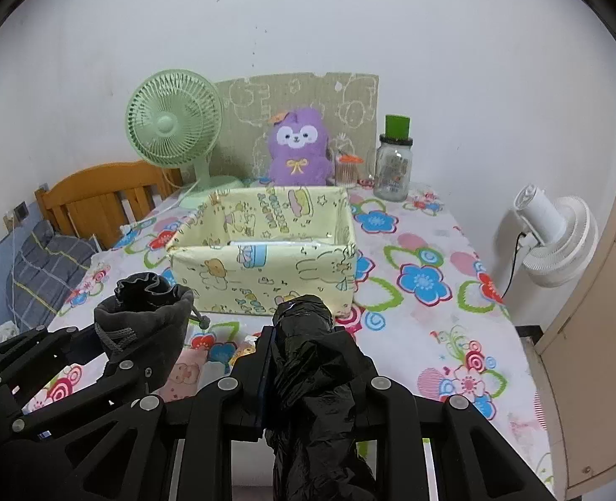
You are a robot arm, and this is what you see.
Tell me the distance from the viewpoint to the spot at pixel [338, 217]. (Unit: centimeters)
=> Somewhere near 35.5 centimeters.
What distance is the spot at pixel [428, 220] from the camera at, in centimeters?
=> I'd say 48.0 centimeters.
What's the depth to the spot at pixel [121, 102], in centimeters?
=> I'd estimate 55.7 centimeters.
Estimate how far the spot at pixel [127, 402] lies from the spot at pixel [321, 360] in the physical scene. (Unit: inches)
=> About 3.0 inches.
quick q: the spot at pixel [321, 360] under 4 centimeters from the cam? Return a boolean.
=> false
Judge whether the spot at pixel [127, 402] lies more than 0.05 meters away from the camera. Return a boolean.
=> true
